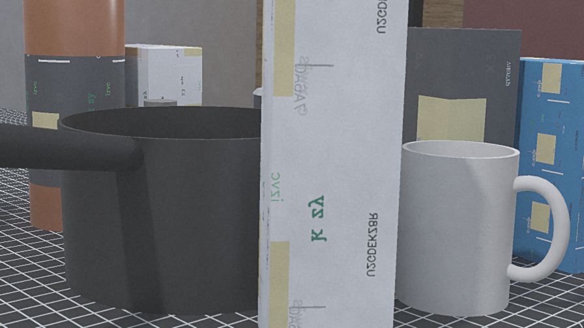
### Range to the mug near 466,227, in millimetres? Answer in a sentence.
The mug near 466,227 sits about 510 millimeters away.

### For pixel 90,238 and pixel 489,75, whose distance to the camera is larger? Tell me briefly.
Looks like pixel 489,75.

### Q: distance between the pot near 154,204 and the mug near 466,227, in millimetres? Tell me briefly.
About 199 millimeters apart.

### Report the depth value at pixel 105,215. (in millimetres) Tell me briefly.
Somewhere near 511 millimeters.

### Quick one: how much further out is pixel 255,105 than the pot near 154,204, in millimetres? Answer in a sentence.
The gap is 283 millimeters.

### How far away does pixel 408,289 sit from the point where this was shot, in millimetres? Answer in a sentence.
I'd estimate 536 millimeters.

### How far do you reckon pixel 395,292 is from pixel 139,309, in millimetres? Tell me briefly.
Around 177 millimeters, point to point.

